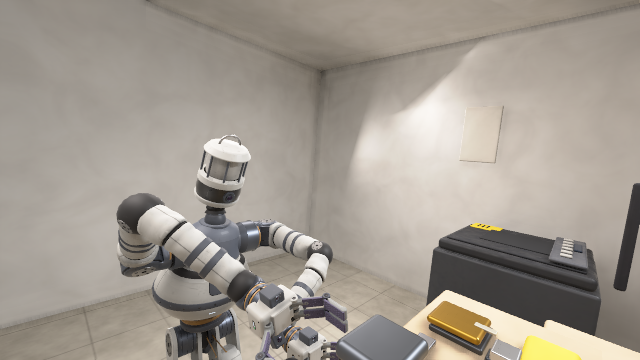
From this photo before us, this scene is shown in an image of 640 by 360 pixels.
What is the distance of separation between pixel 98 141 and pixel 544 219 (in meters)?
3.613

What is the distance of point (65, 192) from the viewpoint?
2.056m

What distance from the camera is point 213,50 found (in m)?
2.705

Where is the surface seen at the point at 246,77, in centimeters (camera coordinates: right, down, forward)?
(-81.9, -114.2, 299.7)

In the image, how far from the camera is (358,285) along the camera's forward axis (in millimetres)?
2971

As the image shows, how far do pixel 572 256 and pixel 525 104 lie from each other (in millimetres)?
1336

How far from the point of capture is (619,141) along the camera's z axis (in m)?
1.853

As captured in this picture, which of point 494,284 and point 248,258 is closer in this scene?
point 494,284

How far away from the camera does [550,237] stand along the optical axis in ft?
6.932

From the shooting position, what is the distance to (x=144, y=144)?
7.824ft

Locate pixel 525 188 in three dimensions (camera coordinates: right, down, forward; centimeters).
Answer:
(169.4, 7.0, 221.7)

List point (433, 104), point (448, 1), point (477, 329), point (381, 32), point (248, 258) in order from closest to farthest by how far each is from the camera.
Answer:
point (477, 329) < point (448, 1) < point (381, 32) < point (433, 104) < point (248, 258)

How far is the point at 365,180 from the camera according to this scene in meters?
3.312

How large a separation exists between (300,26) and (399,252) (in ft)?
8.314

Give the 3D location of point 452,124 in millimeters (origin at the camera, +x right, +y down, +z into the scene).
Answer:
(1281, -537, 2602)

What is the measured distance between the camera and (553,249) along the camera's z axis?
5.123ft

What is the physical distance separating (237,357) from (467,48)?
2.937 metres

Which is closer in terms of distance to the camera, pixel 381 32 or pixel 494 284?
pixel 494 284

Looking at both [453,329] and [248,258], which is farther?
[248,258]

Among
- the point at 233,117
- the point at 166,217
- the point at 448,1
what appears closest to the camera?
the point at 166,217

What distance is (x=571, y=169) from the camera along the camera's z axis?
202.3cm

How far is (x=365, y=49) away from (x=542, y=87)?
1.642m

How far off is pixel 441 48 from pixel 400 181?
1.392 meters
